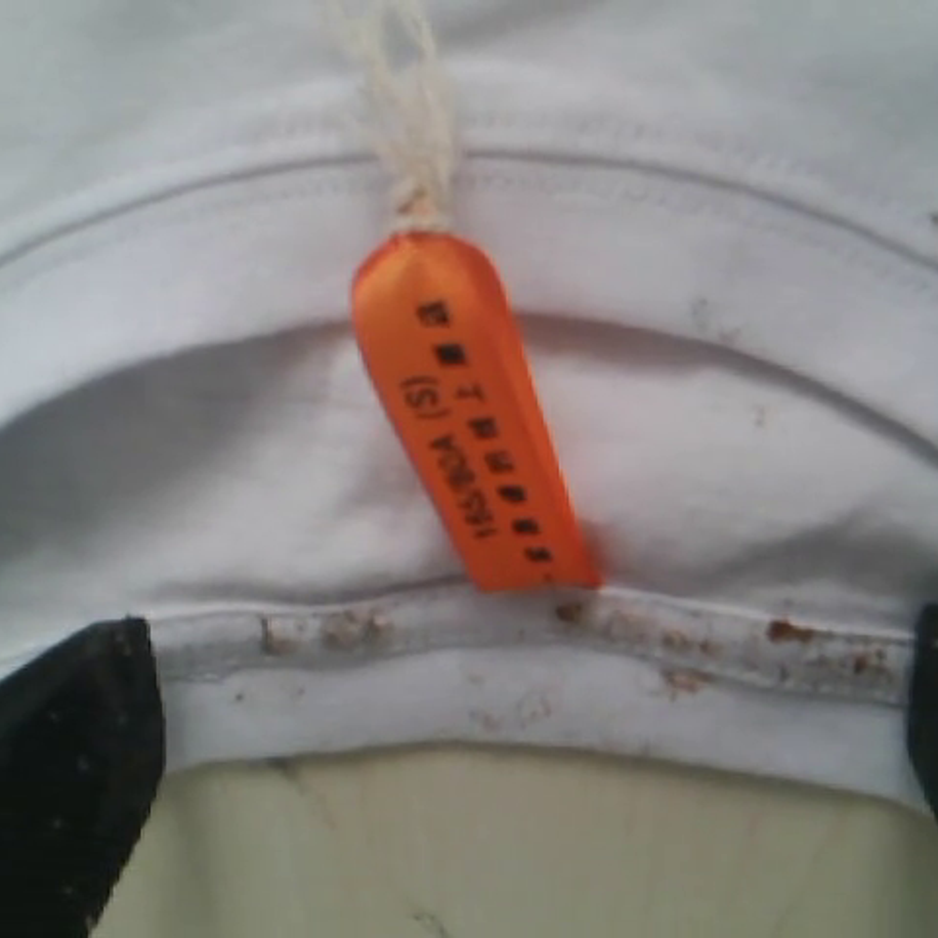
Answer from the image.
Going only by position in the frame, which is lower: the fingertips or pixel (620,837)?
pixel (620,837)

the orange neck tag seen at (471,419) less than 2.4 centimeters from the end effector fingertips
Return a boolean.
false

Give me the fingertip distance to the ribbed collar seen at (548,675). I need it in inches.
approximately 0.4 inches

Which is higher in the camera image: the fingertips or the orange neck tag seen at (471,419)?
the orange neck tag seen at (471,419)

